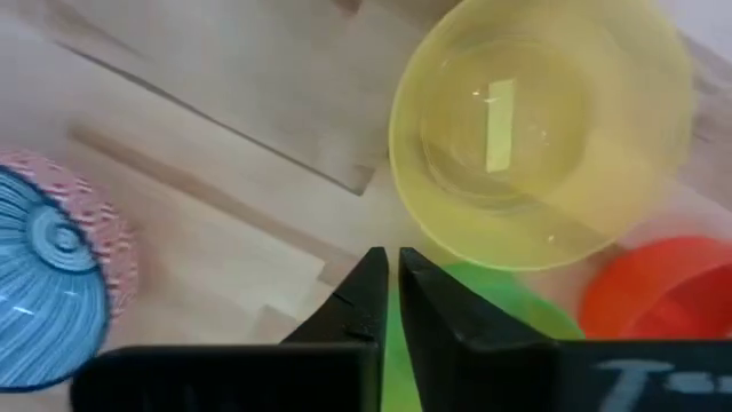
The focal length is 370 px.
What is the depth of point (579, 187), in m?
0.189
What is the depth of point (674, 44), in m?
0.168
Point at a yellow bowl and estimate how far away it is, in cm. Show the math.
Location: (540, 133)
Edges: (390, 135), (689, 135)
Apparent span = 689 - 390 = 299 px
Physical span ≈ 14.5 cm
Distance from the camera = focal length × physical span / apparent span = 370 × 14.5 / 299 = 17.9 cm
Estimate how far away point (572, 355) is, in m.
0.036
